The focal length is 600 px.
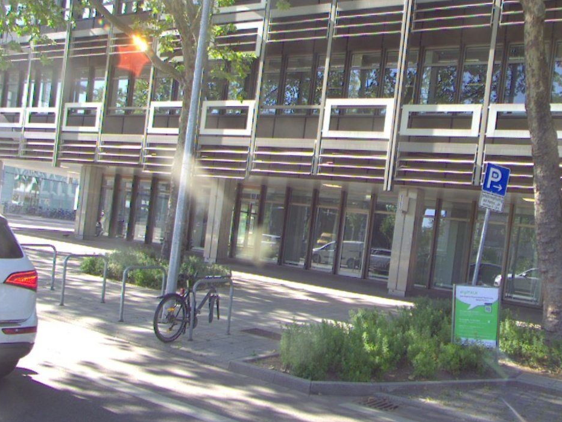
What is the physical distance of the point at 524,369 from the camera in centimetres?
885

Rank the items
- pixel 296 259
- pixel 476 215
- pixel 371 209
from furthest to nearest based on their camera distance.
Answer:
pixel 296 259, pixel 371 209, pixel 476 215

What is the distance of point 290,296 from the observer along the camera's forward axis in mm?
15156

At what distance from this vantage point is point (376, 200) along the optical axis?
21.6 m

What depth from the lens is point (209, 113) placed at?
2507 cm

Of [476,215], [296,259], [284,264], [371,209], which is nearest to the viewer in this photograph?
[476,215]

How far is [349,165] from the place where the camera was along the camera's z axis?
18.2 meters

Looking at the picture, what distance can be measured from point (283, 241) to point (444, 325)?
13.2 meters

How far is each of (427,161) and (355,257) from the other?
7935 mm

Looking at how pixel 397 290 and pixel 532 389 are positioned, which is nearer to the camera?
pixel 532 389

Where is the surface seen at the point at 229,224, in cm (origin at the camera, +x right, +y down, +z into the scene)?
(-188, 50, 2228)

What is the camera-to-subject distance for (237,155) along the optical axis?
20.2 m

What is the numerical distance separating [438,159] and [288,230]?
8634 millimetres

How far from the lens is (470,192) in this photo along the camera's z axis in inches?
661

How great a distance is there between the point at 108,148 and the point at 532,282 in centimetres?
1601

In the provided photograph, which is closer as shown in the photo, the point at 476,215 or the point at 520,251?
the point at 476,215

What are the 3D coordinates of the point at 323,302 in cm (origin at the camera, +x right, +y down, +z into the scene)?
(107, 219, 1466)

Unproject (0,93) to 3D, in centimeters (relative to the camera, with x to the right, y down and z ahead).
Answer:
(-1371, -549, 3085)

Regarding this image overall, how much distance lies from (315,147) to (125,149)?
8.30 metres

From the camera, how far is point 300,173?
18.4m

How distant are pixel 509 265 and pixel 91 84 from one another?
18.5m

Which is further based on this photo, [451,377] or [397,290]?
[397,290]

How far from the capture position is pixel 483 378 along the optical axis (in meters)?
7.99
